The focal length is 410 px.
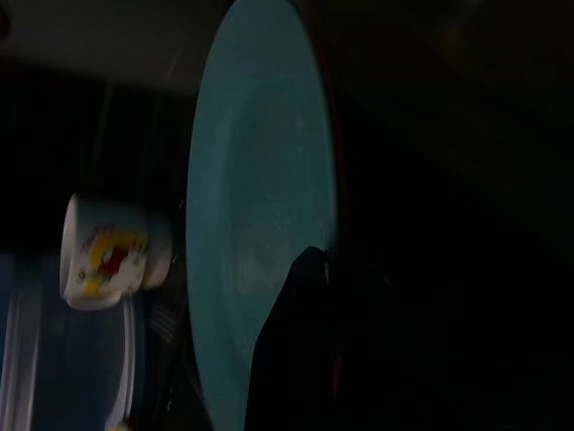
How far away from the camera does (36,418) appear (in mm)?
362

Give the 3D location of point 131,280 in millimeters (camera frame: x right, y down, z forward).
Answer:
(-131, 54, 348)

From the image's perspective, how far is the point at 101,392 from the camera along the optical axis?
39.8 cm

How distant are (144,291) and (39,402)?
123 mm

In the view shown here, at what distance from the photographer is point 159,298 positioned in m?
0.381

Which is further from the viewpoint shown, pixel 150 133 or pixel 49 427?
pixel 150 133

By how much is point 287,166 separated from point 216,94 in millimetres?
80

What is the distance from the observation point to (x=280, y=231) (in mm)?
168

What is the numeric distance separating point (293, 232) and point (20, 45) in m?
0.237

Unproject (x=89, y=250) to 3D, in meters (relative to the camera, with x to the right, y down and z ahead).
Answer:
(-0.154, 0.027, 0.324)

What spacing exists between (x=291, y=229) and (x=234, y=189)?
0.217 feet

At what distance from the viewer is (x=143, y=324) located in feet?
1.341

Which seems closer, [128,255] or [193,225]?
[193,225]

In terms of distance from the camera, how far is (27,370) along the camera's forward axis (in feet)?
1.171

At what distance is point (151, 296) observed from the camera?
1.314 ft

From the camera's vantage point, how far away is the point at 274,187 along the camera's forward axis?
17.2cm

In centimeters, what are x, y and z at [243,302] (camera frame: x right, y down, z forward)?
(-2.2, 4.4, 20.9)

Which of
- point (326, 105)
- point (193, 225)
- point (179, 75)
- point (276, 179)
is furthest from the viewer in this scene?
point (179, 75)

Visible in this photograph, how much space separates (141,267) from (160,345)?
8.0cm

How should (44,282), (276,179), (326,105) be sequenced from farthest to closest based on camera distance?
(44,282) > (276,179) > (326,105)

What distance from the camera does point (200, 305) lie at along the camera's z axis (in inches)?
9.60

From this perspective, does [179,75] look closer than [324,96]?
No

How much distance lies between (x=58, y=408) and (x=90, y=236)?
170mm
